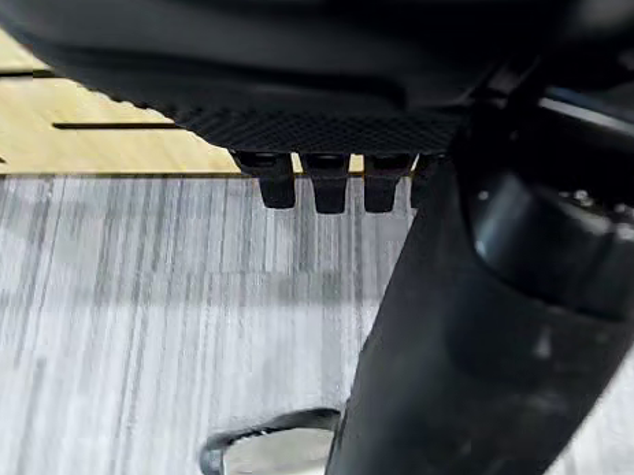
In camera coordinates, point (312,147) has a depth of 8.2 cm.
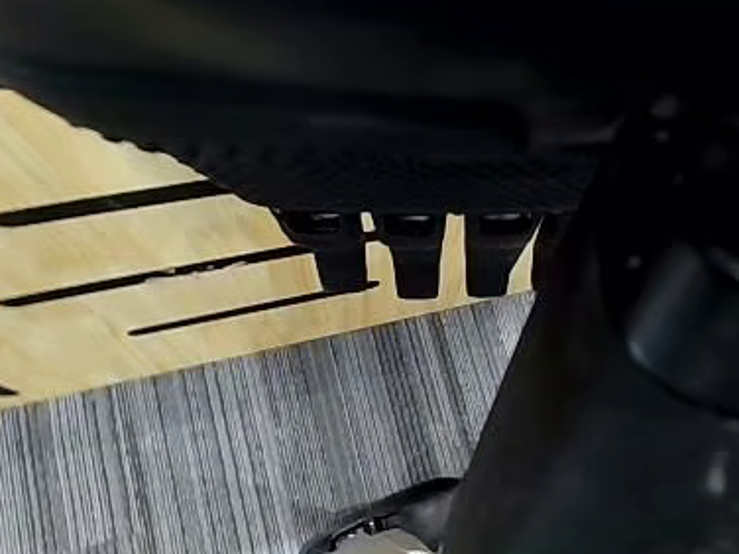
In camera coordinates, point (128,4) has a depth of 5.2 cm.
